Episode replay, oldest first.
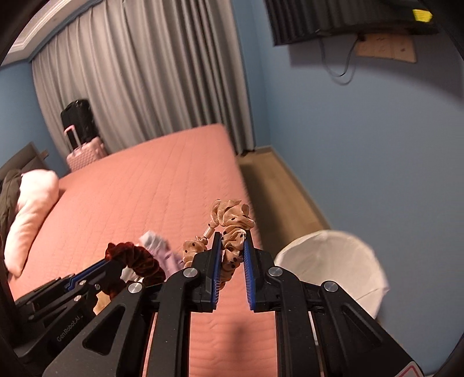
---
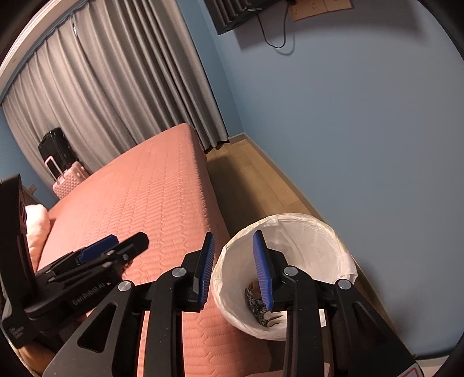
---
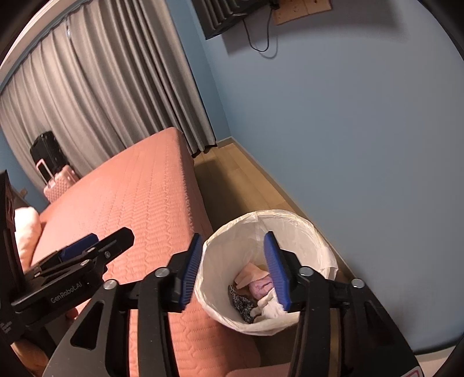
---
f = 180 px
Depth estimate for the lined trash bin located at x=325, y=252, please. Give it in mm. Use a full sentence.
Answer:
The lined trash bin located at x=325, y=252 appears at a camera distance of 259 mm.
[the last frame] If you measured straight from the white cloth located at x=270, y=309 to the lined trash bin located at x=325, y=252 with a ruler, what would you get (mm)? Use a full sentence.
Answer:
A string stretched from the white cloth located at x=270, y=309 to the lined trash bin located at x=325, y=252 would measure 196 mm.
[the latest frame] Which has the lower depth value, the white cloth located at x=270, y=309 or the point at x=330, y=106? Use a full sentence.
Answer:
Between the white cloth located at x=270, y=309 and the point at x=330, y=106, the lens is nearest to the white cloth located at x=270, y=309.
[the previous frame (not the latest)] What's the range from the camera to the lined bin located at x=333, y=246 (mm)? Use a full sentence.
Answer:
The lined bin located at x=333, y=246 is at a depth of 286 mm.
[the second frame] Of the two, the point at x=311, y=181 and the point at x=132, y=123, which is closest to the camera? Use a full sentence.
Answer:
Between the point at x=311, y=181 and the point at x=132, y=123, the lens is nearest to the point at x=311, y=181.
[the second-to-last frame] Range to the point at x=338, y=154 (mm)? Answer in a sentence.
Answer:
The distance from the camera to the point at x=338, y=154 comes out to 527 mm.
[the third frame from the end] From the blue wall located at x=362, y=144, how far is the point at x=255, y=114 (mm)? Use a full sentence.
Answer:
The estimated distance from the point at x=255, y=114 to the blue wall located at x=362, y=144 is 1272 mm.
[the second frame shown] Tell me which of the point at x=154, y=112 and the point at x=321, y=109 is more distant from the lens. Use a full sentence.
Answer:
Of the point at x=154, y=112 and the point at x=321, y=109, the more distant from the viewpoint is the point at x=154, y=112.
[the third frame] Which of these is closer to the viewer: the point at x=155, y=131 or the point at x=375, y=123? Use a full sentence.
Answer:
The nearer to the camera, of the point at x=155, y=131 and the point at x=375, y=123, is the point at x=375, y=123.
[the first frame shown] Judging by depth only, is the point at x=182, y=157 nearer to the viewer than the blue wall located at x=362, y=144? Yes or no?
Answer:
no
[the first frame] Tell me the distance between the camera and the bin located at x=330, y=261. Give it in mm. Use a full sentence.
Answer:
From the lens, the bin located at x=330, y=261 is about 379 mm away.
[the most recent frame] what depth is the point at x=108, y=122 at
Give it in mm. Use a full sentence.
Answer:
Measured from the camera, the point at x=108, y=122 is 1340 mm away.
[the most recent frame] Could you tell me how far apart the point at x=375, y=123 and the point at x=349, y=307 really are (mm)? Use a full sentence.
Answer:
The 3D distance between the point at x=375, y=123 and the point at x=349, y=307 comes to 417 mm.
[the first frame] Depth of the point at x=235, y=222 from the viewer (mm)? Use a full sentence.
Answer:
The z-distance from the camera to the point at x=235, y=222 is 127 mm.
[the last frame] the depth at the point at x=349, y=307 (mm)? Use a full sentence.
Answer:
In camera coordinates, the point at x=349, y=307 has a depth of 54 mm.
